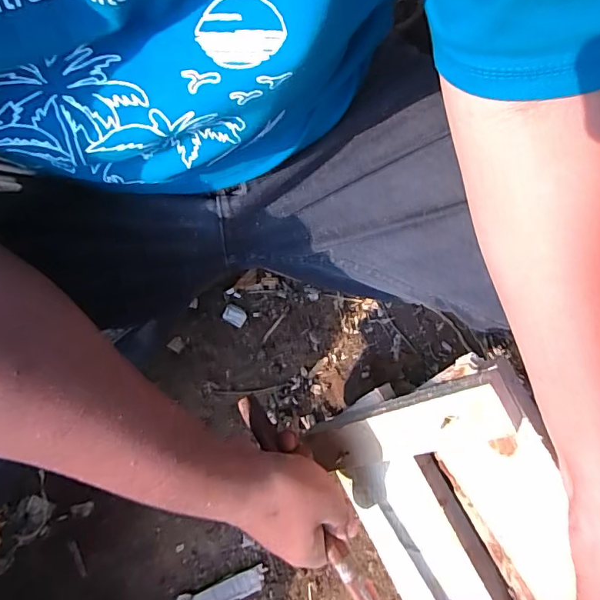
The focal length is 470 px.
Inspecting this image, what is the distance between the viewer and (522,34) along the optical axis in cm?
17.5

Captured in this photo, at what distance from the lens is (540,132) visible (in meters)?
0.208

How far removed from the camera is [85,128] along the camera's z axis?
22.4cm

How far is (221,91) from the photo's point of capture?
0.210 m

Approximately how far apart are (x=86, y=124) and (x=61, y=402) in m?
0.135

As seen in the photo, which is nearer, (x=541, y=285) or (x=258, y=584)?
(x=541, y=285)

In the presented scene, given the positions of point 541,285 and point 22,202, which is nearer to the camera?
point 541,285

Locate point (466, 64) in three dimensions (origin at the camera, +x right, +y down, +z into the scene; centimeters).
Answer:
(7.8, -11.1, 20.3)

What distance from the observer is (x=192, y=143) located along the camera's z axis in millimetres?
246

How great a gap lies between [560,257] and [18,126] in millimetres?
269

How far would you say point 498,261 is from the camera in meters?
0.258

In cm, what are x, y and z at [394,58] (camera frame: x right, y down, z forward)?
(7.4, -19.0, 34.3)

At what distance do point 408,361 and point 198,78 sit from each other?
14.79 inches

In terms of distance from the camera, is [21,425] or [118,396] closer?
[21,425]

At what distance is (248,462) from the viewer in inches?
12.60

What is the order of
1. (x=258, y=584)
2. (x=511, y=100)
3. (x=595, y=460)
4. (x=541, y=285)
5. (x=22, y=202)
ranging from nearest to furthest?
1. (x=511, y=100)
2. (x=541, y=285)
3. (x=595, y=460)
4. (x=22, y=202)
5. (x=258, y=584)

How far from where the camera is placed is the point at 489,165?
23.1 centimetres

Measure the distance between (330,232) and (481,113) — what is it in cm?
16.2

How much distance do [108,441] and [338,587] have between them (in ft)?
0.953

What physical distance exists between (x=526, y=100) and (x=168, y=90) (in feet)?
0.551

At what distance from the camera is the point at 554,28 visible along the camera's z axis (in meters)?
0.170

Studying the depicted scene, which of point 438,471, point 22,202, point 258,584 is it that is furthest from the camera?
point 258,584

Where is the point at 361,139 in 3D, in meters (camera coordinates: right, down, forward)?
(0.046, -0.120, 0.335)
